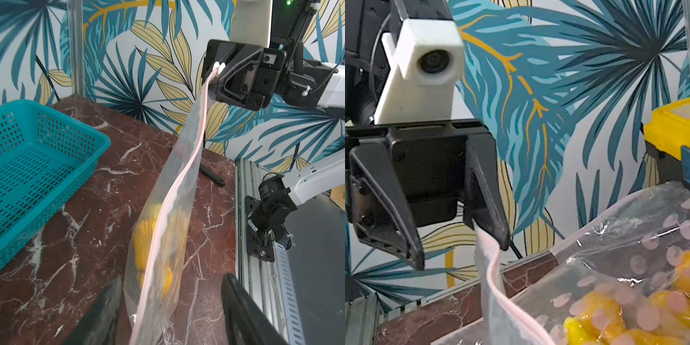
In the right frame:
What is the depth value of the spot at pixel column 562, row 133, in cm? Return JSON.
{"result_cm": 85.5}
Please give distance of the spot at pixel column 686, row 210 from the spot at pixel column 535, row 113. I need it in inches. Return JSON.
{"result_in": 13.2}
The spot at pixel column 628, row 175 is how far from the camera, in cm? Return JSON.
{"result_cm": 91.3}
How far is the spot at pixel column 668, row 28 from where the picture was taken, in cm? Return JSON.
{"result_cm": 84.2}
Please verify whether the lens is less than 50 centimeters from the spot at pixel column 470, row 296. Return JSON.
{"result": false}
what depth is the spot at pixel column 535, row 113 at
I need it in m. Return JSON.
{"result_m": 0.831}
